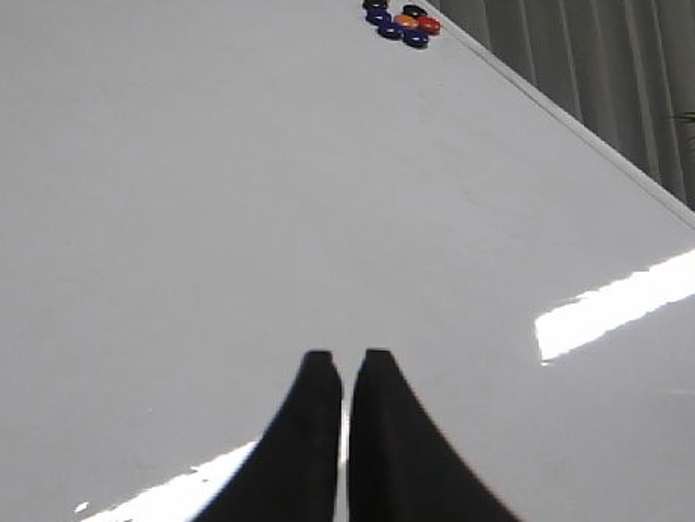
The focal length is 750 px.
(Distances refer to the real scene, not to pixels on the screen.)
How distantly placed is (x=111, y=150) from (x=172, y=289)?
0.446 feet

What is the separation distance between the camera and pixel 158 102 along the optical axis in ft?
1.908

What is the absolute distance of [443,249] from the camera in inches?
21.53

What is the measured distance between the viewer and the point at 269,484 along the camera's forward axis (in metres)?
0.079

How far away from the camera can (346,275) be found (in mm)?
497

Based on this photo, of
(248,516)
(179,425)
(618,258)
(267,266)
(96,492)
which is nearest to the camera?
(248,516)

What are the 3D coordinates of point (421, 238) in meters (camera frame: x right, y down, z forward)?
(0.054, -0.016, 0.548)

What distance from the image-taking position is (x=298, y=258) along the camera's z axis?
1.622 ft

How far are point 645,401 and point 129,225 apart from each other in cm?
34.7

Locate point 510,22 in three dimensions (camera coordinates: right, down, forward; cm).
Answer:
(42.0, -61.4, 188.1)

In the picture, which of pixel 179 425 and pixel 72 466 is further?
pixel 179 425

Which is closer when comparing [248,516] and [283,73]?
[248,516]

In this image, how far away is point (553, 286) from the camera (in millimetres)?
553

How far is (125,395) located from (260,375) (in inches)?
2.82

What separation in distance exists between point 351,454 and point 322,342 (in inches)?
13.61

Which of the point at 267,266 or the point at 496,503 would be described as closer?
the point at 496,503

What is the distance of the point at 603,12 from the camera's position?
2.078 metres

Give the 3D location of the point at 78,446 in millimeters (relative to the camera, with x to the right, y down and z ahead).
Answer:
(-127, 87, 365)

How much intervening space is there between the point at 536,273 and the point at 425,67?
29.1cm

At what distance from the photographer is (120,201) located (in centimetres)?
48.7

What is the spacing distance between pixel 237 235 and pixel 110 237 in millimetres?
80

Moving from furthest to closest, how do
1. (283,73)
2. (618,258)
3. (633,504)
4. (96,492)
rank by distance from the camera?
1. (283,73)
2. (618,258)
3. (633,504)
4. (96,492)

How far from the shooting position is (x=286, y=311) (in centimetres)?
45.8
